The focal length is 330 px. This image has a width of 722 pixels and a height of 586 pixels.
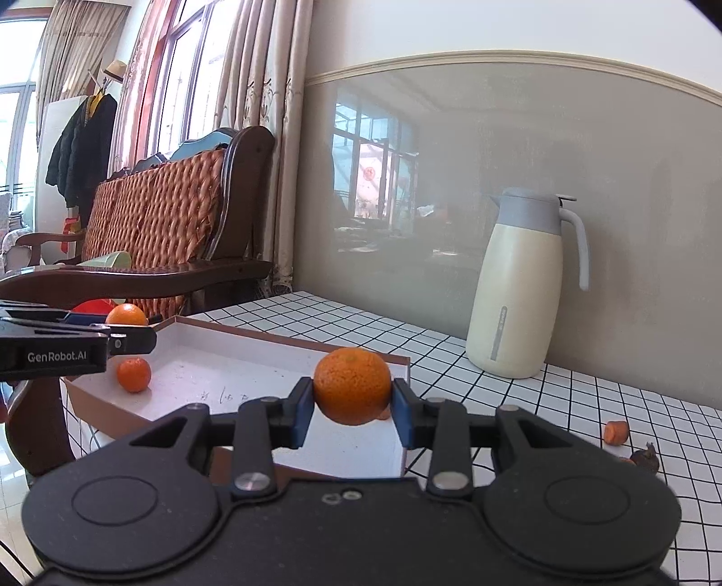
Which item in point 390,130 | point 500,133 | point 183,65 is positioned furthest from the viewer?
point 183,65

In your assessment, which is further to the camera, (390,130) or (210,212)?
(210,212)

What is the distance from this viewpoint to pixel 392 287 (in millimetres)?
704

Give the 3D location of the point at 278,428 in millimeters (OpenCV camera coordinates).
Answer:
(-22, 35, 91)

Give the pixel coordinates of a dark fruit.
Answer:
[645,455]

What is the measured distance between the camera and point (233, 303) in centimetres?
76.4

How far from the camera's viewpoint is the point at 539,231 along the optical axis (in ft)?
1.317

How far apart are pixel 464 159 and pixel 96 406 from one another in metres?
0.666

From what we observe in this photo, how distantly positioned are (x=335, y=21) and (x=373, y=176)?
50.6 cm

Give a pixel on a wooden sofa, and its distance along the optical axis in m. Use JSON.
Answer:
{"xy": [158, 225], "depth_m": 0.868}

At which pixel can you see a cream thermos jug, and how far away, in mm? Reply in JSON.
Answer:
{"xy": [518, 288], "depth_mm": 421}

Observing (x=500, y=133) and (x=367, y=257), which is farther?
(x=367, y=257)

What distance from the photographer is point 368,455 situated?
0.286 meters

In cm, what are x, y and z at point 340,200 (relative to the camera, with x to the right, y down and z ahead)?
(-3.1, -24.3, 74.8)

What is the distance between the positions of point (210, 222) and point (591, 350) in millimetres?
835

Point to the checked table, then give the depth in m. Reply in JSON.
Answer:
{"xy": [563, 405], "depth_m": 0.375}

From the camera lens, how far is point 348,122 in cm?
69.5

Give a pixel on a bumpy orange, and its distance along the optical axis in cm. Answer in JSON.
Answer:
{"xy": [352, 385], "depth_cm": 12.7}

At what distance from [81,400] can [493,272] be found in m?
0.524

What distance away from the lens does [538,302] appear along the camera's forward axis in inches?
16.41

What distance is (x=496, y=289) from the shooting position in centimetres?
44.4

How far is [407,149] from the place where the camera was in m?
0.628
